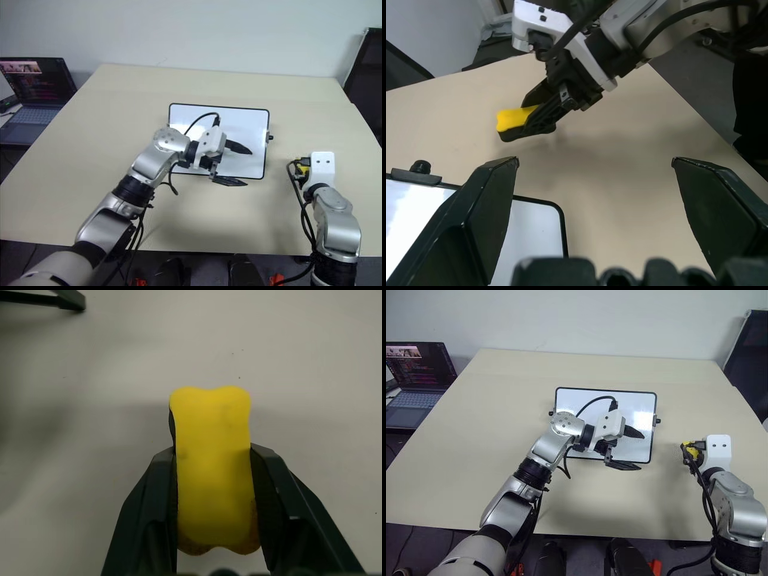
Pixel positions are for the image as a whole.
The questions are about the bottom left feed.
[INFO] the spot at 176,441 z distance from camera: 3.6 inches
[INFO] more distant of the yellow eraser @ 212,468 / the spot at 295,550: the yellow eraser @ 212,468
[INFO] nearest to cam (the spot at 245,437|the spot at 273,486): the spot at 273,486
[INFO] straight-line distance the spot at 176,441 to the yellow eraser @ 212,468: 0.7 inches
